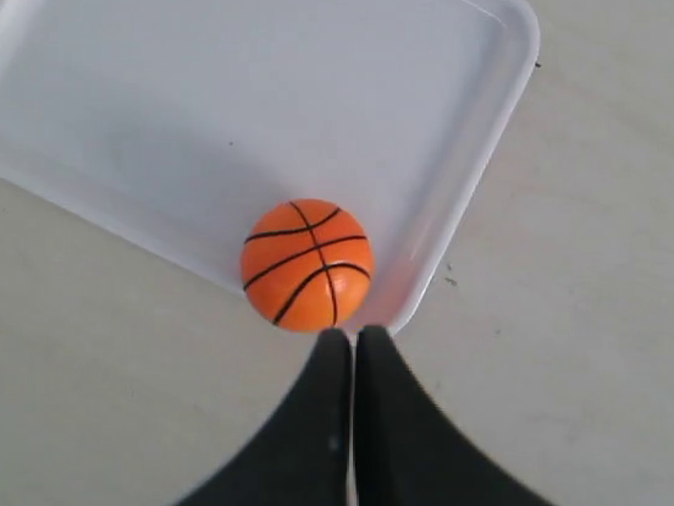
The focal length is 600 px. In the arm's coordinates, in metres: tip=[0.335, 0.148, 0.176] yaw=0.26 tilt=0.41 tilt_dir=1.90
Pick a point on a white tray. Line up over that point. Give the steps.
White tray: pixel (211, 91)
Going straight down, the gripper lands at: (355, 303)
Gap right in the image ≈ -0.079 m
Gap up in the image ≈ 0.105 m
Image right, in the arm's axes = (cos(yaw), sin(yaw)) = (cos(0.26), sin(0.26)) = (0.966, 0.257)
Image up, in the arm's axes = (-sin(yaw), cos(yaw)) = (-0.257, 0.966)
Move = gap right × image right + gap up × image up = -0.079 × (0.966, 0.257) + 0.105 × (-0.257, 0.966) = (-0.103, 0.081) m
Goal = tip + move = (0.335, 0.148) + (-0.103, 0.081) = (0.232, 0.229) m
Length of the move = √((-0.103)² + 0.081²) = 0.131 m
Lined up before moving (within 0.02 m)? 0.131 ≥ 0.02, so no
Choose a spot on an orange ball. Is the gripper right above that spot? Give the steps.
Orange ball: pixel (305, 262)
Going straight down, the gripper lands at: (355, 303)
Gap right in the image ≈ -0.021 m
Gap up in the image ≈ 0.017 m
Image right, in the arm's axes = (cos(yaw), sin(yaw)) = (cos(0.26), sin(0.26)) = (0.966, 0.257)
Image up, in the arm's axes = (-sin(yaw), cos(yaw)) = (-0.257, 0.966)
Move = gap right × image right + gap up × image up = -0.021 × (0.966, 0.257) + 0.017 × (-0.257, 0.966) = (-0.025, 0.011) m
Goal = tip + move = (0.335, 0.148) + (-0.025, 0.011) = (0.310, 0.159) m
Length of the move = √((-0.025)² + 0.011²) = 0.027 m
Lined up (within 0.02 m)? 0.027 ≥ 0.02, so no
